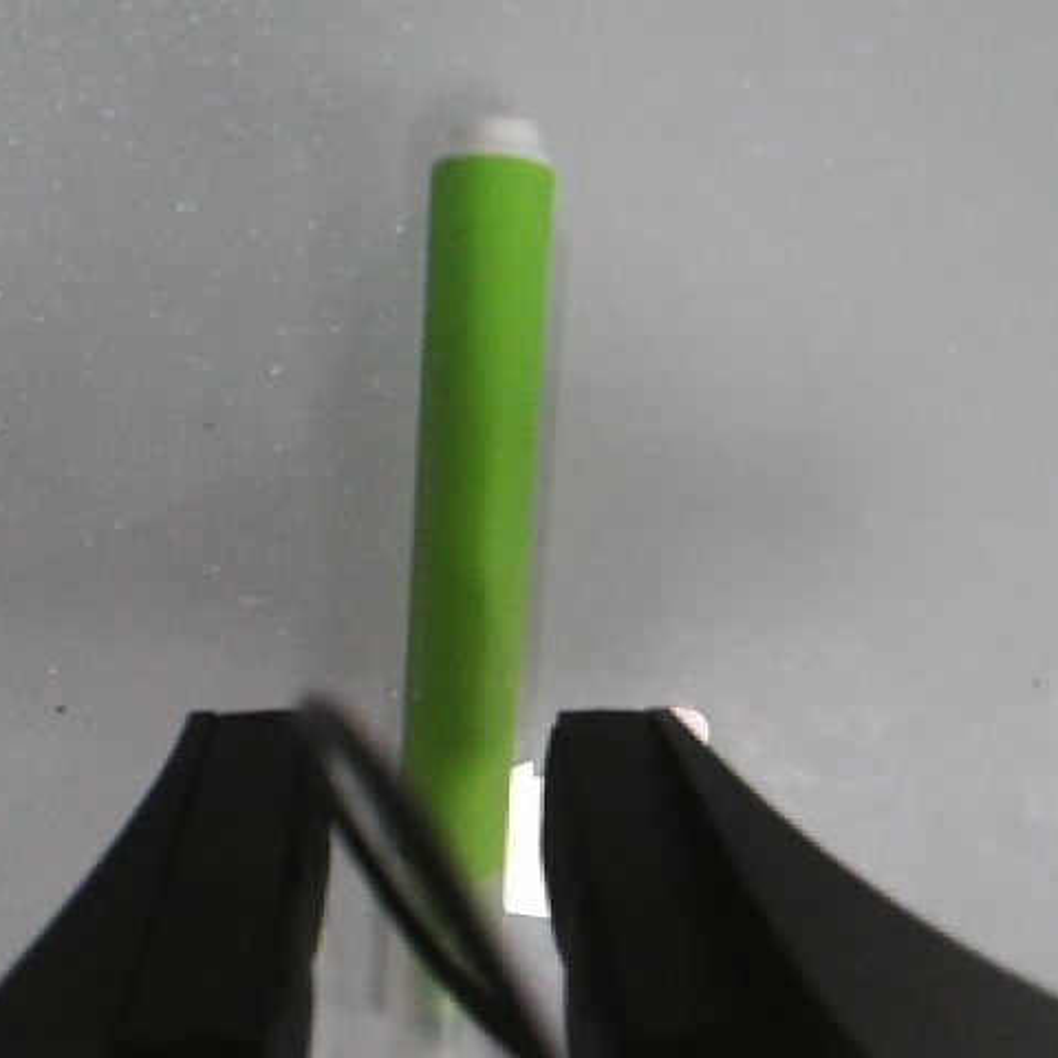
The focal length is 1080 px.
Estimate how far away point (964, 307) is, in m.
0.147
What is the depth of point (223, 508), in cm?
15.0
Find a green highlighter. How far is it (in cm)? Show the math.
Pixel: (494, 186)
Edges: (451, 848), (496, 117)
Span in the image = sqrt((496 - 451)^2 + (848 - 117)^2) = 732 px
True span: about 9.7 cm
Depth = focal length * true span / span in the image = 1080 * 9.7 / 732 = 14.3 cm
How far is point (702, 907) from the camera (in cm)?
8.2
